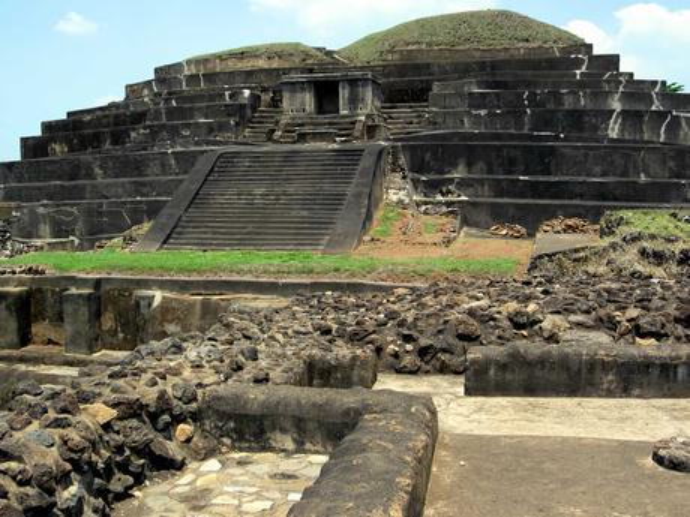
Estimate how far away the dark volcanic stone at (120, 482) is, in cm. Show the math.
Edges: (108, 484), (134, 484)
Real span ≈ 12.5 cm
Apparent span = 134 - 108 = 26 px
Focal length ≈ 800 px
Depth = focal length * real span / apparent span = 800 * 12.5 / 26 = 384.6 cm
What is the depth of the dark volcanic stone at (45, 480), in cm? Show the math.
Edges: (44, 463), (44, 492)
Real span ≈ 12.0 cm
Apparent span = 492 - 463 = 29 px
Depth = focal length * real span / apparent span = 800 * 12.0 / 29 = 331.0 cm
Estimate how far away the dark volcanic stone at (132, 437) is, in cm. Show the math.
Edges: (120, 420), (143, 448)
Real span ≈ 18.8 cm
Apparent span = sqrt((143 - 120)^2 + (448 - 420)^2) = 36 px
Depth = focal length * real span / apparent span = 800 * 18.8 / 36 = 417.8 cm
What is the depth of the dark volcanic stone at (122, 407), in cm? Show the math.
Edges: (103, 402), (141, 402)
Real span ≈ 19.9 cm
Apparent span = 141 - 103 = 38 px
Depth = focal length * real span / apparent span = 800 * 19.9 / 38 = 418.9 cm
